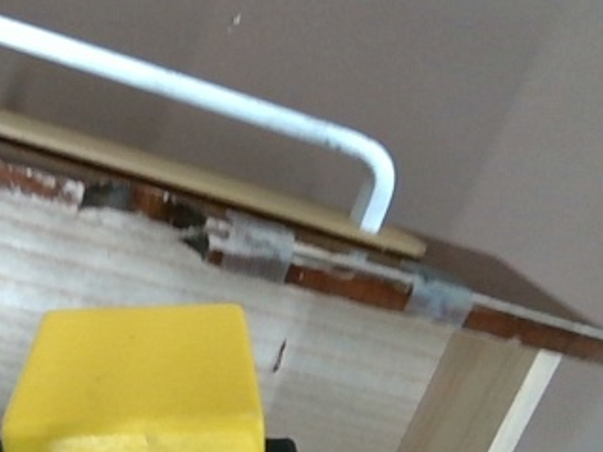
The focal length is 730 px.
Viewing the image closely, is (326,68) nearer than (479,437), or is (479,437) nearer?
(479,437)

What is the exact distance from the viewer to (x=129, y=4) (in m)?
0.353

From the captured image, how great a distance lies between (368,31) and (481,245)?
5.97 inches

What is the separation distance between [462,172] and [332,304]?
0.164 meters

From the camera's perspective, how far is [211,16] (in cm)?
36.6

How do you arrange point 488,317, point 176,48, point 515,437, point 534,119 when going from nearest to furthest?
point 488,317
point 515,437
point 176,48
point 534,119

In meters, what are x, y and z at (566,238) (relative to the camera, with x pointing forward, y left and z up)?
(0.472, -0.158, -0.007)

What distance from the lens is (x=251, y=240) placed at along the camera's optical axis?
0.216m

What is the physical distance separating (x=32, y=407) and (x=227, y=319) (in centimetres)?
5.4

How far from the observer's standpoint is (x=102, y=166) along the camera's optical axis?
0.726 ft

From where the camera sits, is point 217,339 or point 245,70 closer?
point 217,339

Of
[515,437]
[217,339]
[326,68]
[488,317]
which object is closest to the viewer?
[217,339]

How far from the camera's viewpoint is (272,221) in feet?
0.785

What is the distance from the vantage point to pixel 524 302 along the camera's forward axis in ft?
0.842

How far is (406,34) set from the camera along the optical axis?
39.6cm

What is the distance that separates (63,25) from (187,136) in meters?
0.086

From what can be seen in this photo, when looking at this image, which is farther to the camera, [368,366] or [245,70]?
[245,70]

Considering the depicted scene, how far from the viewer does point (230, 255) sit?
214 millimetres

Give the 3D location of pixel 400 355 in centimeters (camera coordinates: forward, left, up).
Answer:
(32.5, -4.1, -5.5)

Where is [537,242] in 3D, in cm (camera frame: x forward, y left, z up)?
(46.8, -14.1, -0.9)

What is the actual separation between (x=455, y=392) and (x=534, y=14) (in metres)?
0.213

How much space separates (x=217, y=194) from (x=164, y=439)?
0.107 metres

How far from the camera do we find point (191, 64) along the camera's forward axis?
373 millimetres
